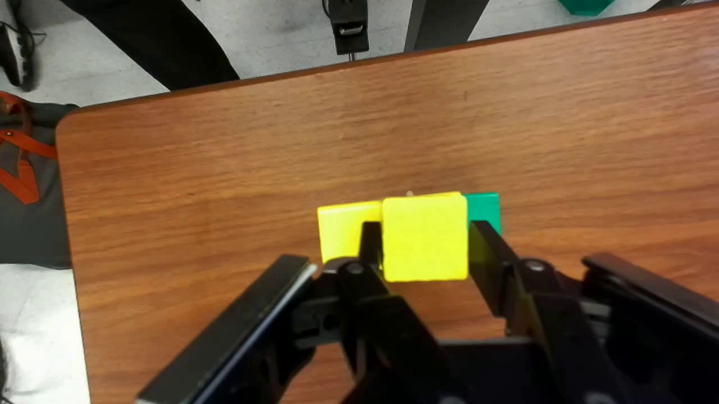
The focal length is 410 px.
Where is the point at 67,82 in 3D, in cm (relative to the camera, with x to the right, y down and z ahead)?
(-72.3, -29.9, 101.9)

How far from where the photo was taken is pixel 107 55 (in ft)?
3.310

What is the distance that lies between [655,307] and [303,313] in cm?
8.7

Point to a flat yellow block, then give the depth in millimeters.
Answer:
[347,224], 173 millimeters

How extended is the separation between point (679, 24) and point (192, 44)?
2.145 feet

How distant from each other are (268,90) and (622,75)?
0.191m

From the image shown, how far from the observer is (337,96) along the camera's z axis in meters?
0.228

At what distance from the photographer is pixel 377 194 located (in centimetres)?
22.8

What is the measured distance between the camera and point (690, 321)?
0.317 feet

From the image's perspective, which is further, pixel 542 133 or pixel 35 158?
pixel 35 158

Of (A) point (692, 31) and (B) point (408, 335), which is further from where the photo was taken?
(A) point (692, 31)

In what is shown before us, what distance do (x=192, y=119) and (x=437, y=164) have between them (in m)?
0.139

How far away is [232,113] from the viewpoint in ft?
0.759

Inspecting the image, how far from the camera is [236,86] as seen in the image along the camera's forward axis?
232mm

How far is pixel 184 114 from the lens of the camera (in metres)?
0.233

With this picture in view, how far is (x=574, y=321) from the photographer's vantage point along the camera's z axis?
0.298ft

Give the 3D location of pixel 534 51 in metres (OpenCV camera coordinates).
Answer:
(0.094, -0.082, 0.222)

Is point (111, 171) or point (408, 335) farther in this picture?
point (111, 171)
